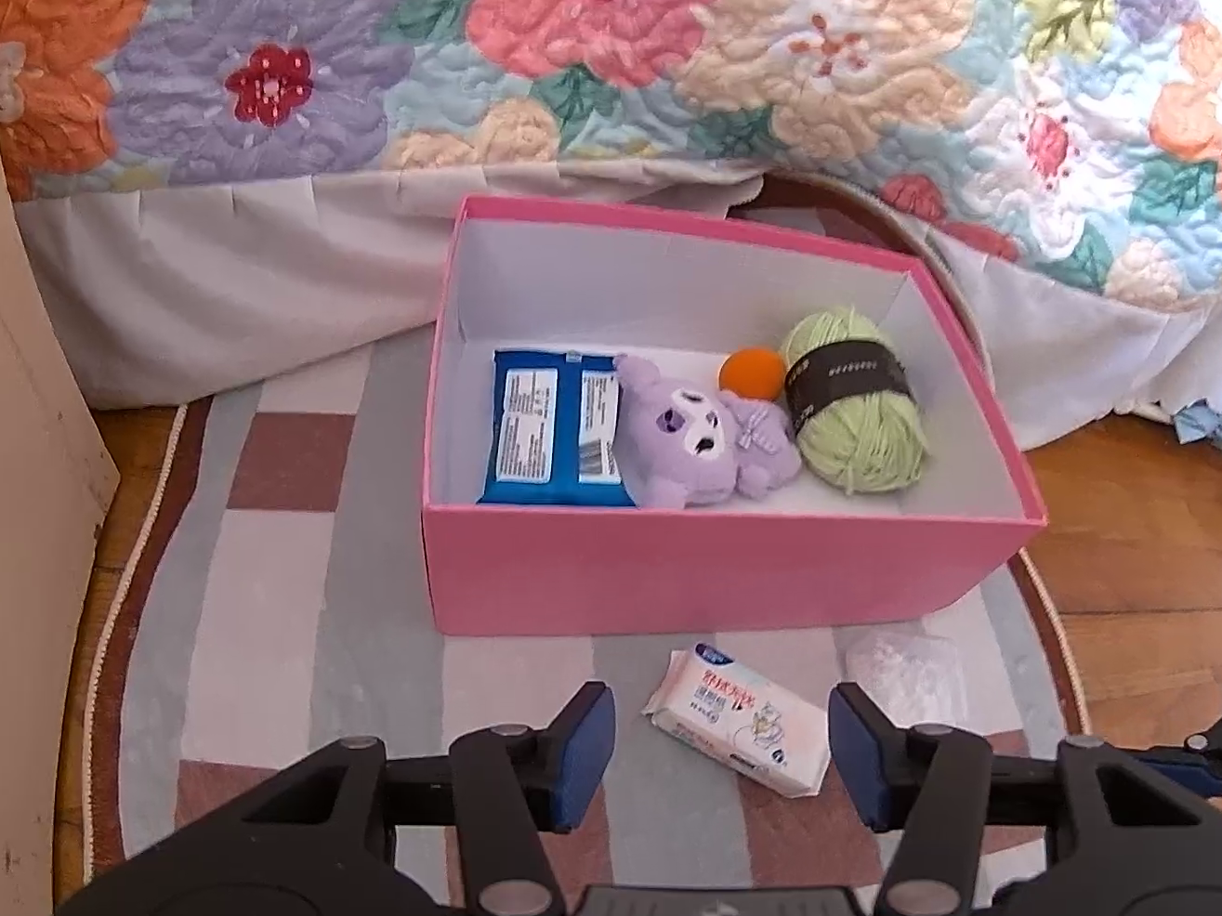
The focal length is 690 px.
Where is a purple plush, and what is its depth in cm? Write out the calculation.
Pixel: (695, 447)
Edges: (617, 431), (788, 429)
Apparent size = √((788 - 617)² + (431 - 429)²) = 171 px
True size ≈ 9.9 cm
Distance from the camera = focal length · true size / apparent size = 690 · 9.9 / 171 = 39.9 cm
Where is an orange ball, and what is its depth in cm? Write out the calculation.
Pixel: (752, 372)
Edges: (720, 368), (784, 376)
Apparent size = √((784 - 720)² + (376 - 368)²) = 64 px
True size ≈ 4.0 cm
Distance from the camera = focal length · true size / apparent size = 690 · 4.0 / 64 = 43.1 cm
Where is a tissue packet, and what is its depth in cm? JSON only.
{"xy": [710, 702], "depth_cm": 30.8}
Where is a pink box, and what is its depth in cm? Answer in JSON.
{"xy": [669, 287], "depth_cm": 40.0}
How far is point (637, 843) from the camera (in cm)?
28.2
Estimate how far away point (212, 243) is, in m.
0.27
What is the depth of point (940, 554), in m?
0.32
